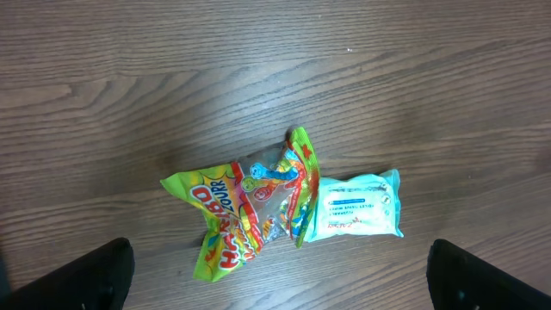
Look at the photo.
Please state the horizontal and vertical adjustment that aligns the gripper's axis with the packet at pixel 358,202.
right by 9.8 cm, down by 12.5 cm
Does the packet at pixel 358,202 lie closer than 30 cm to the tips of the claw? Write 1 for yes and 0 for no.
1
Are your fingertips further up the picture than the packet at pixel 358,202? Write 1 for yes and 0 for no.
0
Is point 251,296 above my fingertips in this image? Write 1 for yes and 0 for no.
0
